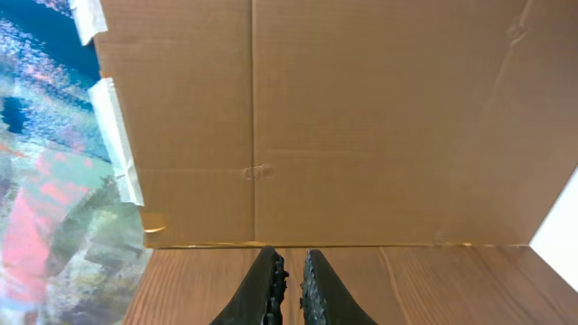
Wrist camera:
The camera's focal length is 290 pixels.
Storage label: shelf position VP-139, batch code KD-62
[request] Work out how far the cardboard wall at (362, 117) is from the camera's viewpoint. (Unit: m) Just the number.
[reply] 0.475
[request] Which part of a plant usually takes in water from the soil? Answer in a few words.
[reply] The roots
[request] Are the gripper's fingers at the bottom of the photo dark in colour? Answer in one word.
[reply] Yes
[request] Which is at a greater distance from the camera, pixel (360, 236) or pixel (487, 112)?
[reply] pixel (360, 236)
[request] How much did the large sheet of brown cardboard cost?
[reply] The photo can't show what the cardboard cost.
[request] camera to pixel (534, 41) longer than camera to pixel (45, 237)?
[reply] no
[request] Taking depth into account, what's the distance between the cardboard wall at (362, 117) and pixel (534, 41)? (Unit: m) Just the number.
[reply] 0.269
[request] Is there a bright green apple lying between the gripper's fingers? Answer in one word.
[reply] No
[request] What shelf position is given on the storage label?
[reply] VP-139
